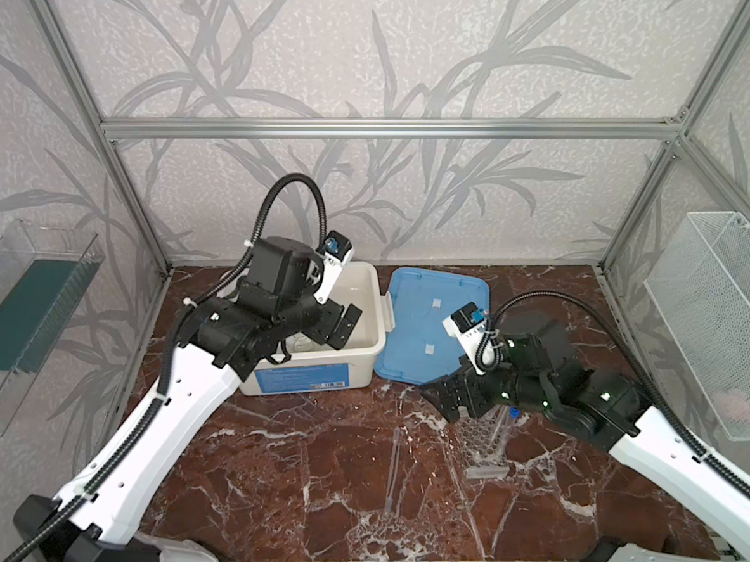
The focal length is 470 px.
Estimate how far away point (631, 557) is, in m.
0.630
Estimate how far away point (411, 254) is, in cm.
126.5
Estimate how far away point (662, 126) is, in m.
0.958
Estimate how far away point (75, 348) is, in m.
0.924
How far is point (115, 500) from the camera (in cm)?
40.0
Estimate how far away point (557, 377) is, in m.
0.530
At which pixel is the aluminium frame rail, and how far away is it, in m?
(111, 129), 0.955 m
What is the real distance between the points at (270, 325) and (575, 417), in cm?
34.1
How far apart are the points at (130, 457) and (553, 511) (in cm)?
73.9
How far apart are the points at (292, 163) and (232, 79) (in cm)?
21.0
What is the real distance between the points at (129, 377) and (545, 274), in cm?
105.6
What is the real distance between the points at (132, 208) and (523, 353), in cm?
95.8
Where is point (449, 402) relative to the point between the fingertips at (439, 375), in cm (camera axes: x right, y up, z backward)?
-0.2, -2.1, 10.2
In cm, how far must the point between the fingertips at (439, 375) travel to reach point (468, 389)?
10.8
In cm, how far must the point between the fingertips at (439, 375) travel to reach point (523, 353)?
20.3
